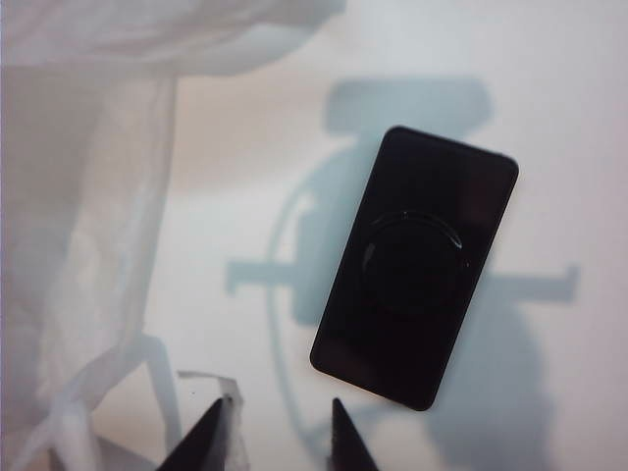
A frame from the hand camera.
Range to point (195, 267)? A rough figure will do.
275 mm
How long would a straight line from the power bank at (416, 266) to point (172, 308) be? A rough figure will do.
153 mm
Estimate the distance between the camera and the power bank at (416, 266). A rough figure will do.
234 mm
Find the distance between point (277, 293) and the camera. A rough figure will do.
267 mm
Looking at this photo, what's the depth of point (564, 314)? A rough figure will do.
240 mm
